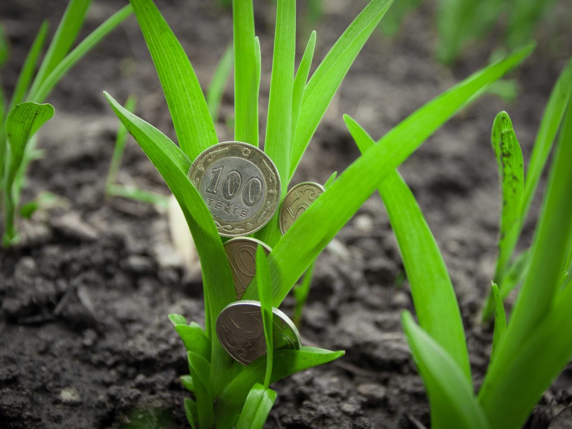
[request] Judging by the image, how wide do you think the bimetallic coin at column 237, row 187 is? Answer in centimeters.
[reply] Around 2.5 centimeters
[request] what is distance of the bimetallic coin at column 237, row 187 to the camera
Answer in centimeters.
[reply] Around 15.0 centimeters
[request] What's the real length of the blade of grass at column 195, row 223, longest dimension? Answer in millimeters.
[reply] Around 76 millimeters
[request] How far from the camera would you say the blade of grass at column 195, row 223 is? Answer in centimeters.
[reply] Around 13.9 centimeters
